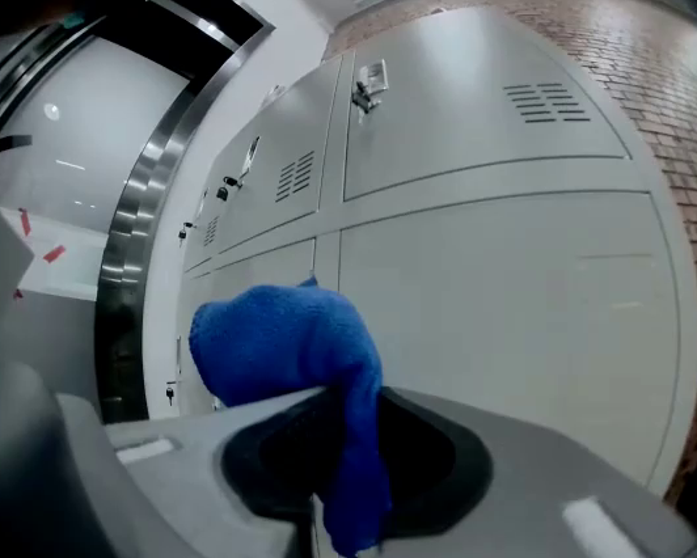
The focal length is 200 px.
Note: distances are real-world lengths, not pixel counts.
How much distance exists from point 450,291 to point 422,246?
0.038 m

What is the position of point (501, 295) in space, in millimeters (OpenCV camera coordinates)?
(94, 9, 102)

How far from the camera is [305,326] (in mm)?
94

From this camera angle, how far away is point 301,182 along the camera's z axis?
0.237 m

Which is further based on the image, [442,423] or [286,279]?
[286,279]

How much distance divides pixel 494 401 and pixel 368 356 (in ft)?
0.280

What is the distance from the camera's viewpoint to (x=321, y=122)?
251mm

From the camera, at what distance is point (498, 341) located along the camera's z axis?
98mm

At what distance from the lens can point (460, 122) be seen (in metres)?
0.137

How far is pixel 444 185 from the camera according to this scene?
5.35 inches

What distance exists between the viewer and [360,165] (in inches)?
7.39

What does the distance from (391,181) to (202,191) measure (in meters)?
0.726

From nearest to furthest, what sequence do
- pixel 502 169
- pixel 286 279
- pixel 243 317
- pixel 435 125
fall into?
1. pixel 243 317
2. pixel 502 169
3. pixel 435 125
4. pixel 286 279

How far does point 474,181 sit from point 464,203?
21 mm

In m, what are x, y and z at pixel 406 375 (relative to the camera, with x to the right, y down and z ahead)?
(0.040, 0.067, 0.125)

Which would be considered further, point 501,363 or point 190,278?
point 190,278

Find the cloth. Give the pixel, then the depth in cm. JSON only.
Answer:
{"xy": [284, 343], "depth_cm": 9.1}

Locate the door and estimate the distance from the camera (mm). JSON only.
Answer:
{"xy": [503, 296], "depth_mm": 101}

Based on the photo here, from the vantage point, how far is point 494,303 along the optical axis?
10.4 centimetres
